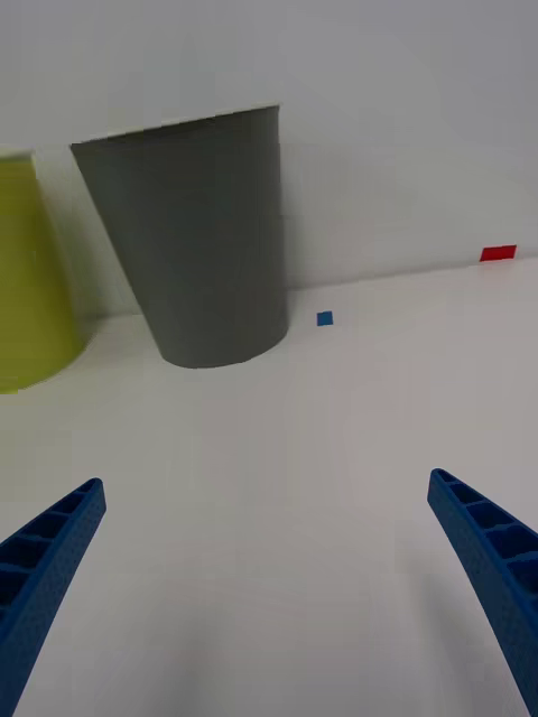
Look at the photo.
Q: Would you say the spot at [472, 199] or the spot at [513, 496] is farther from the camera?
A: spot at [472, 199]
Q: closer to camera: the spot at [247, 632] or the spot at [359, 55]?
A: spot at [247, 632]
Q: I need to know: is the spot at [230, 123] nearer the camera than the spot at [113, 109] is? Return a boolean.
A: True
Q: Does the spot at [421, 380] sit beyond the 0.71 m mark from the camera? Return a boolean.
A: False
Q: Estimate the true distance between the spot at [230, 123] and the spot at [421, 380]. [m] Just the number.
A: 0.268
